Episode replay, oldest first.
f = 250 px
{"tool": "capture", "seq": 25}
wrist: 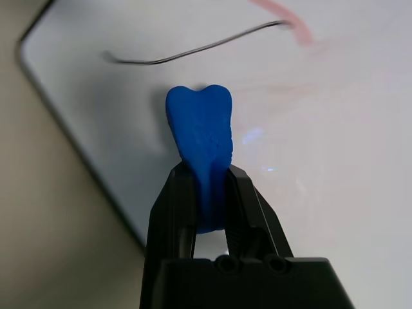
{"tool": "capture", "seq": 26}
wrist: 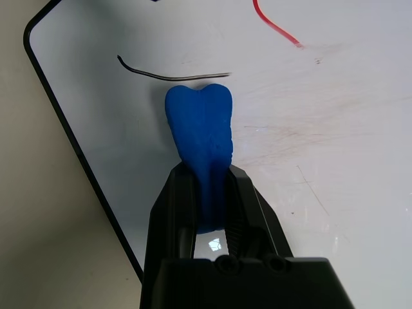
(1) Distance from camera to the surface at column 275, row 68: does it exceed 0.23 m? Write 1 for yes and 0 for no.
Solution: 0
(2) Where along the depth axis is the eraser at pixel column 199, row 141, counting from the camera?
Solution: 0.119 m
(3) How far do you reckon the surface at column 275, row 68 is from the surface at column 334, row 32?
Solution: 0.038 m
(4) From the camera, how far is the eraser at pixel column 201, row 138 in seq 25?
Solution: 0.118 m
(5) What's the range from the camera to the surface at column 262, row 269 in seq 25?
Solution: 0.066 m
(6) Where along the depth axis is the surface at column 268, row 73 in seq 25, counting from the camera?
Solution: 0.160 m
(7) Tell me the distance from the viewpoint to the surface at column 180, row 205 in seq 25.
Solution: 0.090 m
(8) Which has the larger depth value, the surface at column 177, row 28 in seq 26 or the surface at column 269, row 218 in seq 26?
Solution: The surface at column 177, row 28 in seq 26
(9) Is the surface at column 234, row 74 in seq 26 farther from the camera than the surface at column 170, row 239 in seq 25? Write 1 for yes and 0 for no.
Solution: 1
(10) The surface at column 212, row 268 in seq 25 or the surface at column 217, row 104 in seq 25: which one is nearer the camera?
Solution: The surface at column 212, row 268 in seq 25
